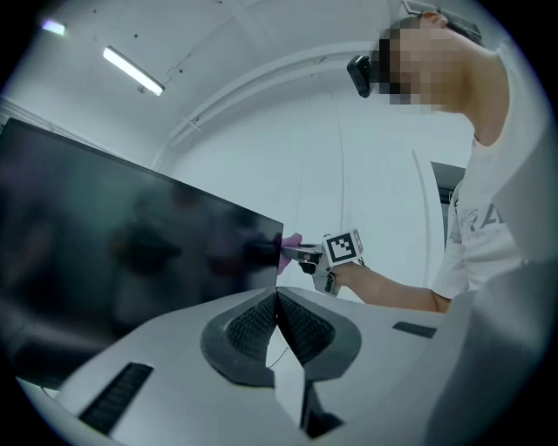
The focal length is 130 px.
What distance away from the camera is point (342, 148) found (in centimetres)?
83.8

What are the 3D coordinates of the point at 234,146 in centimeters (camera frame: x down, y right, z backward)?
(-96.4, -53.3, -149.4)

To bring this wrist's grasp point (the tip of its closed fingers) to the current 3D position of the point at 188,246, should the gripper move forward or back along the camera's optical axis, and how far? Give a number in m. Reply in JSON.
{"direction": "forward", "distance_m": 0.062}

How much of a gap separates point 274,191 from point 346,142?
0.68 metres

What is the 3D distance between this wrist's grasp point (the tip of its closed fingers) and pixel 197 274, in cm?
15.0

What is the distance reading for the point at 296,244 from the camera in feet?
1.21

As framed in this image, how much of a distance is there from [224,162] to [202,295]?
5.462 ft

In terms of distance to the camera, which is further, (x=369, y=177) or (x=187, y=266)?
(x=369, y=177)

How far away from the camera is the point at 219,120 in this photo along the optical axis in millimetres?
2018

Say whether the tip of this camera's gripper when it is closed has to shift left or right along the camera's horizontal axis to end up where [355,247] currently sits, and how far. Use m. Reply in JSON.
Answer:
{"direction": "right", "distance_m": 0.150}

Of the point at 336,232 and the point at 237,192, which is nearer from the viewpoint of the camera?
the point at 336,232

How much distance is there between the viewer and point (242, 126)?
154.6 cm

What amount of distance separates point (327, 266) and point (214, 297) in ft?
0.76

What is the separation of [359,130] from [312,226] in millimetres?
848

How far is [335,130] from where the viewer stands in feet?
2.94

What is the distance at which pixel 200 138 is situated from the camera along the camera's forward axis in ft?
7.20

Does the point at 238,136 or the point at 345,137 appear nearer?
the point at 345,137

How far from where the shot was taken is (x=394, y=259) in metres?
0.56

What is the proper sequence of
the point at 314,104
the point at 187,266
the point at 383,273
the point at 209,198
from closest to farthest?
1. the point at 187,266
2. the point at 209,198
3. the point at 383,273
4. the point at 314,104

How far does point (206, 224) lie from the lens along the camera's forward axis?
0.640 ft

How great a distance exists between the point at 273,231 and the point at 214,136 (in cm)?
239.1

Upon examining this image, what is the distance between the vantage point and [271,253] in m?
0.33

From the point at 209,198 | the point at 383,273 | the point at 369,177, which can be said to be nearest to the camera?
the point at 209,198

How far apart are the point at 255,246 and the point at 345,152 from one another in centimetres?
95.2

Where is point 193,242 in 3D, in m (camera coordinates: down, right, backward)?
(0.030, -0.124, -0.177)

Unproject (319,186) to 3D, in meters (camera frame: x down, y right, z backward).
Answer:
(-0.247, 0.297, -0.865)

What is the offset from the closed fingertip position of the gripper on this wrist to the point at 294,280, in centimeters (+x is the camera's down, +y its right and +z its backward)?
(31.2, 10.6, -68.4)
